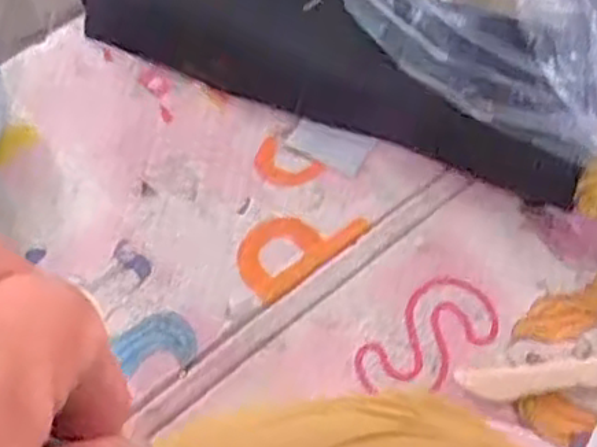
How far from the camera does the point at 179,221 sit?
76.3cm

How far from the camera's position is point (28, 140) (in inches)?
31.70

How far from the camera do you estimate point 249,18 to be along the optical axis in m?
0.88

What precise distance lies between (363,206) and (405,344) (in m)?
0.13

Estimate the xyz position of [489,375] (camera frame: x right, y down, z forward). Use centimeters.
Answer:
(15.8, 12.6, 70.9)

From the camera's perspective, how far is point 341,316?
0.74 m

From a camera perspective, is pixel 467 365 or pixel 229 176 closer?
pixel 467 365

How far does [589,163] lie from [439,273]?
166mm

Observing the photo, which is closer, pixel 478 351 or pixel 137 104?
pixel 478 351

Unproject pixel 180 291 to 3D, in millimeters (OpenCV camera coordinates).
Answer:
(-100, 58, 741)

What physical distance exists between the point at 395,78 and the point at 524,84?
120 millimetres

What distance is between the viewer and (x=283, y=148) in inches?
31.15

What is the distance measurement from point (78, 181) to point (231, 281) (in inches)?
6.68

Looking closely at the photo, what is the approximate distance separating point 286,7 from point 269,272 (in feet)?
0.91

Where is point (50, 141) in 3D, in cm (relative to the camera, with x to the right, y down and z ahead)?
(-23.4, -7.7, 83.6)

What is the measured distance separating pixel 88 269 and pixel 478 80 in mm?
390

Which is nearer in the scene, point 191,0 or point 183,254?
point 183,254

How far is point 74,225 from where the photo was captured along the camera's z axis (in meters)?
0.78

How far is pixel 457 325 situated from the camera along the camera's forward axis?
730 millimetres

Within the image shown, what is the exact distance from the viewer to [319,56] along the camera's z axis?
2.797 ft

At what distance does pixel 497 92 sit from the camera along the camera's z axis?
0.79 meters
